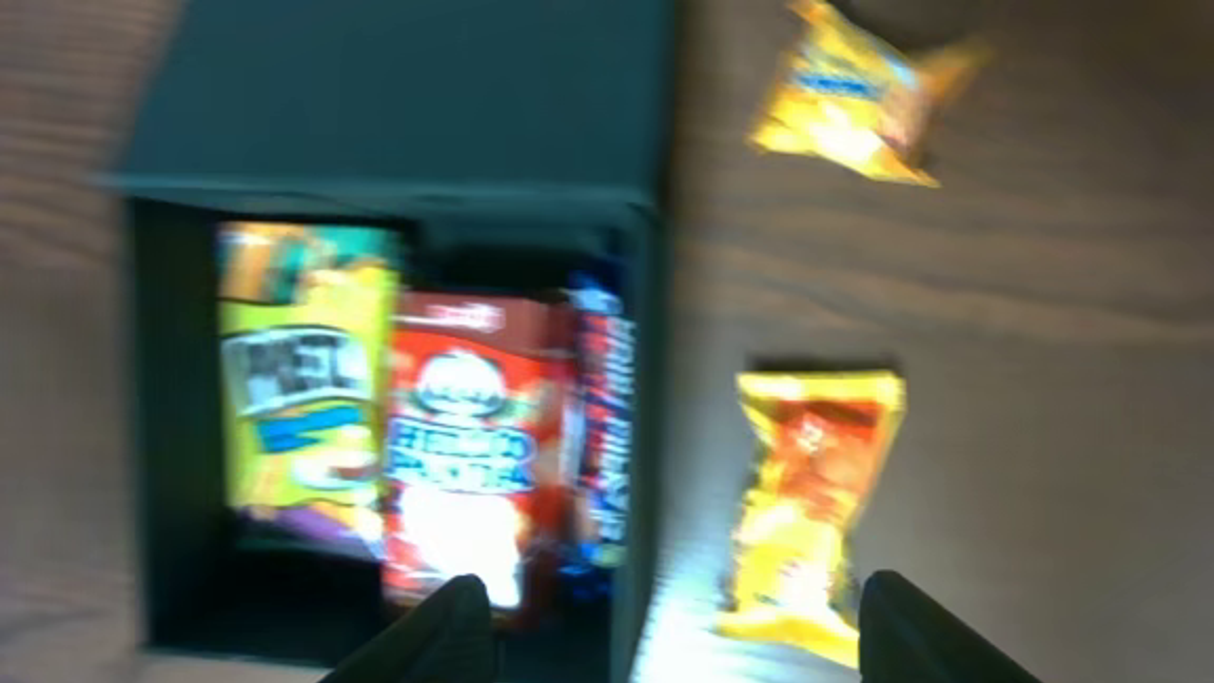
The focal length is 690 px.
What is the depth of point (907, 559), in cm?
31.1
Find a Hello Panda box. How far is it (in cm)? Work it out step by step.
Location: (479, 359)
Edge pixels: (387, 450), (566, 460)
Apparent size = sqrt((566 - 387)^2 + (460 - 450)^2) = 179 px
Physical size: about 7.2 cm
Depth = focal length * physical size / apparent size = 690 * 7.2 / 179 = 27.8 cm
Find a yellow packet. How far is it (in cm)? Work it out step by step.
Location: (827, 418)
Edge pixels: (798, 645), (822, 374)
Apparent size = sqrt((822 - 798)^2 + (645 - 374)^2) = 272 px
Physical size: about 11.7 cm
Depth = focal length * physical size / apparent size = 690 * 11.7 / 272 = 29.7 cm
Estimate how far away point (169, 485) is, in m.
0.279
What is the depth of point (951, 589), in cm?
31.1
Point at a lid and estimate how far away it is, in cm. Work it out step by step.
Location: (353, 106)
Edge pixels: (142, 106), (667, 106)
Apparent size = 667 - 142 = 525 px
Physical size: about 19.4 cm
Depth = focal length * physical size / apparent size = 690 * 19.4 / 525 = 25.5 cm
